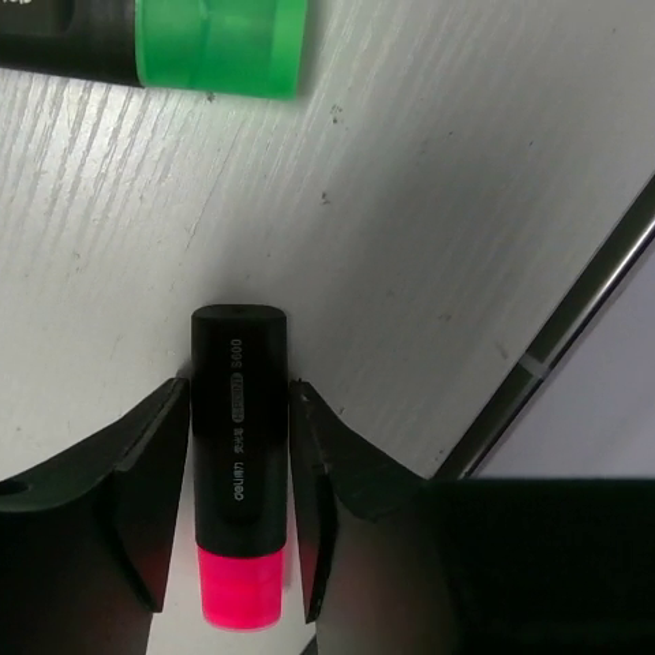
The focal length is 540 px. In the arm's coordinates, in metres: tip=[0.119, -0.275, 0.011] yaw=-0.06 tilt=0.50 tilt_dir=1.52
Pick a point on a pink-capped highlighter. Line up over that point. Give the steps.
Pink-capped highlighter: pixel (238, 450)
Where the gripper would land: (236, 392)
Gap right in the image ~ 0.000 m
Gap up in the image ~ -0.007 m
Image right, in the arm's axes = (cos(yaw), sin(yaw)) = (cos(-0.06), sin(-0.06)) = (0.998, -0.060)
Image up, in the arm's axes = (-sin(yaw), cos(yaw)) = (0.060, 0.998)
Move = gap right * image right + gap up * image up = 0.000 * (0.998, -0.060) + (-0.007) * (0.060, 0.998) = (0.000, -0.007) m
New position = tip + move = (0.119, -0.275) + (0.000, -0.007) = (0.119, -0.282) m
Length of the move = sqrt(0.000**2 + (-0.007)**2) = 0.007 m
Already lined up (within 0.02 m)? 0.007 < 0.02, so yes
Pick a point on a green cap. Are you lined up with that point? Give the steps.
Green cap: pixel (220, 26)
Where the gripper would land: (236, 392)
Gap right in the image ~ 0.000 m
Gap up in the image ~ 0.088 m
Image right, in the arm's axes = (cos(yaw), sin(yaw)) = (cos(-0.06), sin(-0.06)) = (0.998, -0.060)
Image up, in the arm's axes = (-sin(yaw), cos(yaw)) = (0.060, 0.998)
Move = gap right * image right + gap up * image up = 0.000 * (0.998, -0.060) + 0.088 * (0.060, 0.998) = (0.005, 0.088) m
New position = tip + move = (0.119, -0.275) + (0.005, 0.088) = (0.124, -0.187) m
Length of the move = sqrt(0.005**2 + 0.088**2) = 0.088 m
Lined up (within 0.02 m)? 0.088 >= 0.02, so no
